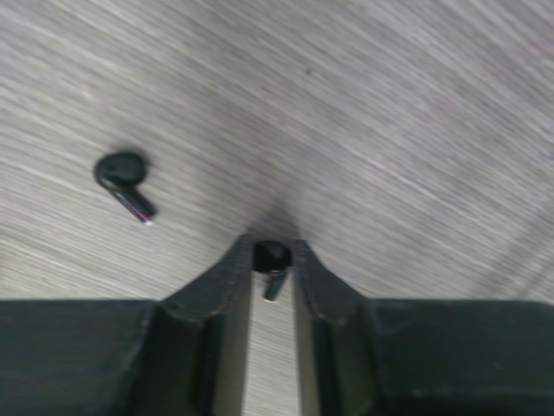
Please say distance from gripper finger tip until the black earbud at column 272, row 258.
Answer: 0.005 m
